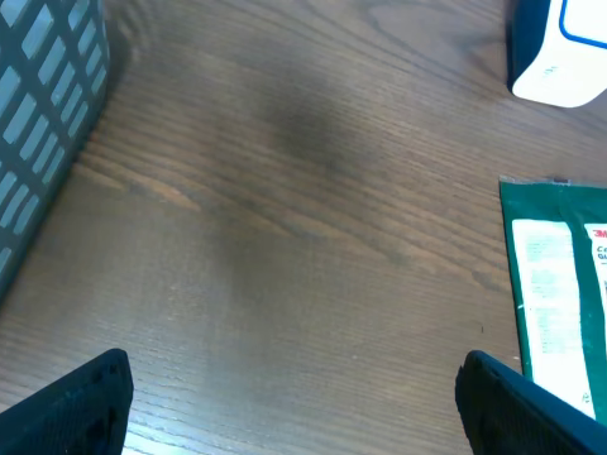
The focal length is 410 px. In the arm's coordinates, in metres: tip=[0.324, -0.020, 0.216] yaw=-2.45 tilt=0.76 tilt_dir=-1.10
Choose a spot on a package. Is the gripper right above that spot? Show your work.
Package: at (591, 360)
Spot straight below the gripper: (228, 353)
Offset right in the image ≈ 0.300 m
Offset up in the image ≈ -0.007 m
Image right, in the arm's axes = (cos(yaw), sin(yaw)) = (cos(-2.45), sin(-2.45)) = (-0.770, -0.638)
Image up, in the arm's axes = (-sin(yaw), cos(yaw)) = (0.638, -0.770)
Move = offset right * image right + offset up * image up = 0.300 * (-0.770, -0.638) + (-0.007) * (0.638, -0.770) = (-0.235, -0.186) m
New position = tip + move = (0.324, -0.020) + (-0.235, -0.186) = (0.089, -0.206) m
Distance to move = sqrt((-0.235)^2 + (-0.186)^2) = 0.300 m
Lined up (within 0.02 m)? 0.300 >= 0.02, so no
